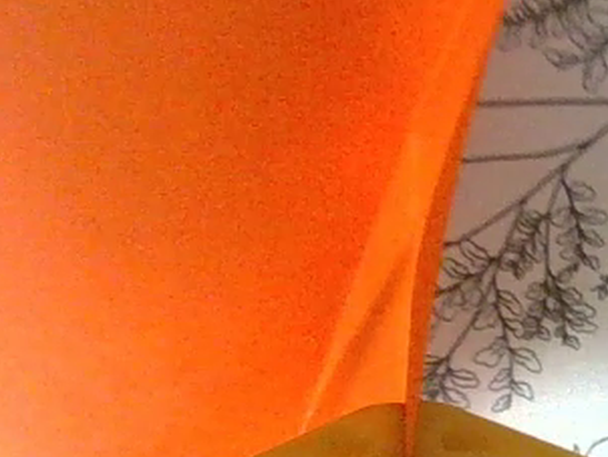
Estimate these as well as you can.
**Question:** depth of pixel (256,41)
(Unit: m) Tell me briefly.
**Answer:** Maybe 0.112 m.

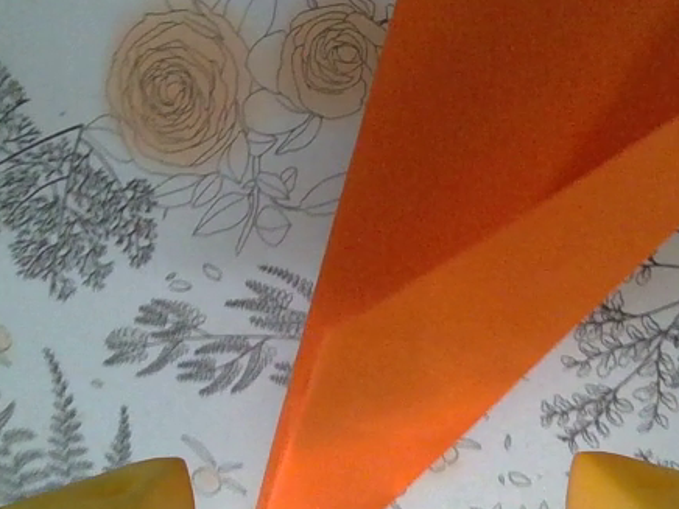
**Question:** depth of pixel (421,203)
(Unit: m) Tell me briefly.
**Answer:** Maybe 0.133 m.

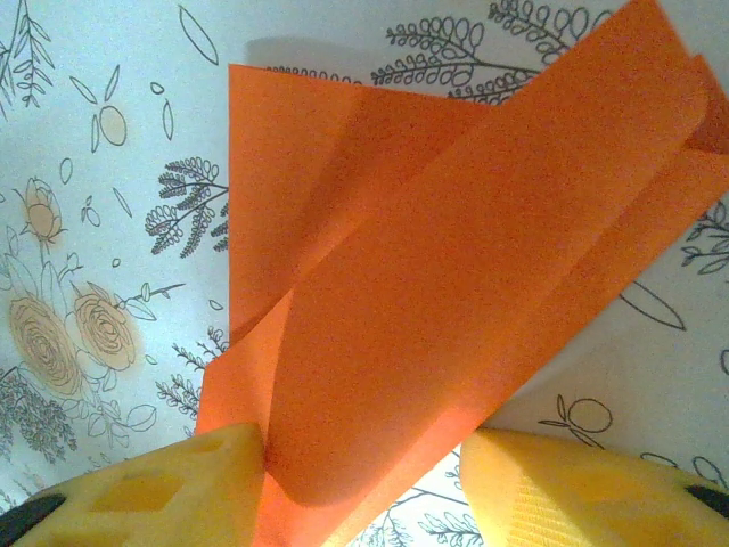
**Question:** depth of pixel (394,471)
(Unit: m) Tell me briefly.
**Answer:** Maybe 0.090 m.

